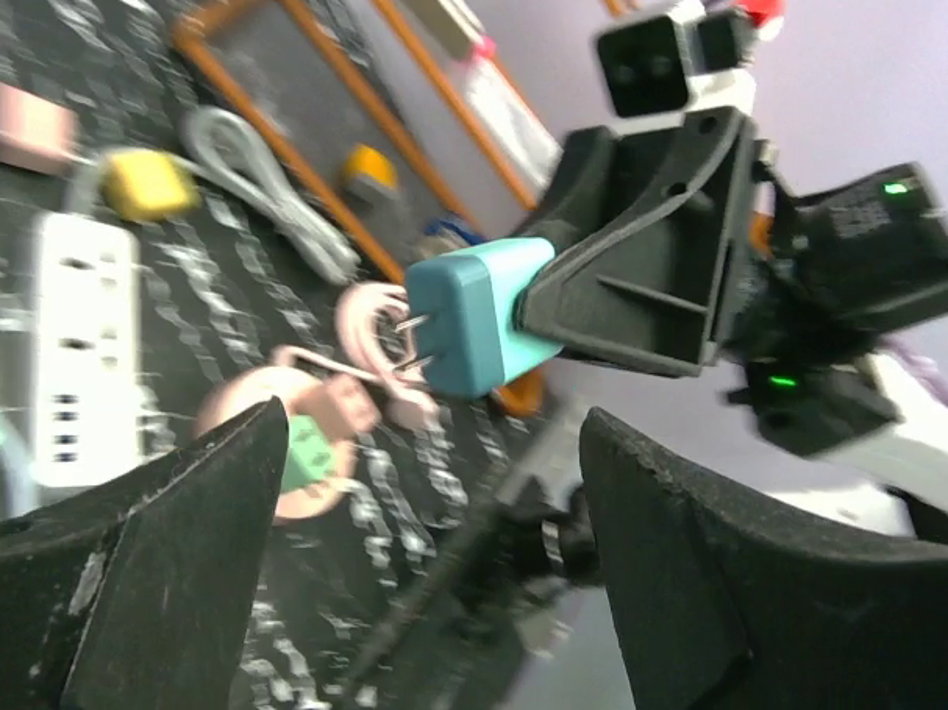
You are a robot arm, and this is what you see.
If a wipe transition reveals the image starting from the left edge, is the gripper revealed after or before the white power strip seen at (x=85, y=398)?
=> after
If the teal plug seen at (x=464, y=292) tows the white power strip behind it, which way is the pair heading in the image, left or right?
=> right
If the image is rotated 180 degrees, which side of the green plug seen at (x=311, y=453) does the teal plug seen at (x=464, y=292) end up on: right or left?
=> left
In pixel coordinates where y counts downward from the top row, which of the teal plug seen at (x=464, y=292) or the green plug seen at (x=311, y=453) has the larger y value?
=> the green plug
